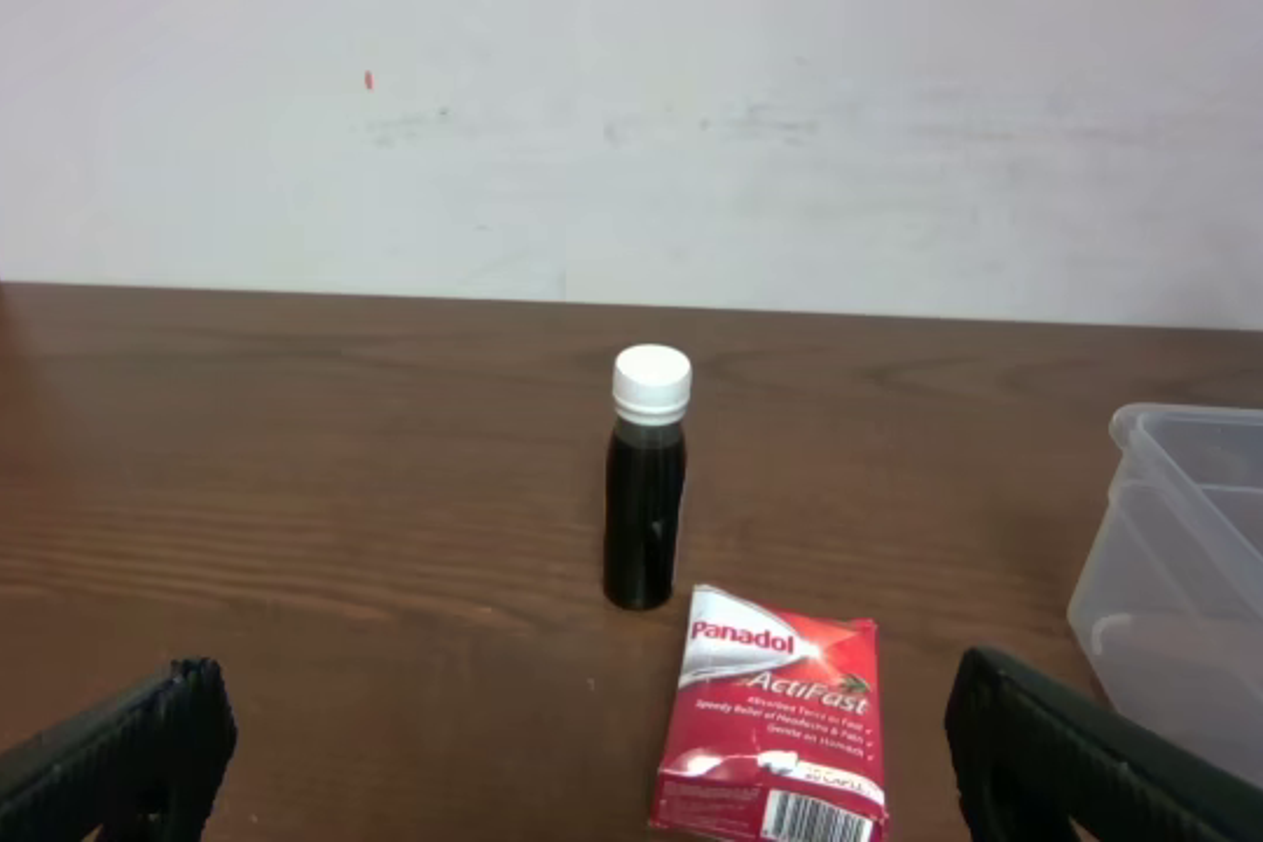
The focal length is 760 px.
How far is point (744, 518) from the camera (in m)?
0.39
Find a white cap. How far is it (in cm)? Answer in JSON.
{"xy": [651, 370], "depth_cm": 28.7}
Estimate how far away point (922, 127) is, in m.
0.52
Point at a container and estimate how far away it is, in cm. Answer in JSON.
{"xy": [1191, 616], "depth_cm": 24.9}
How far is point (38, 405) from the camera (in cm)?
48.2
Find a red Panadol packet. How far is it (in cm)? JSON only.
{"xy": [770, 763], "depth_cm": 23.2}
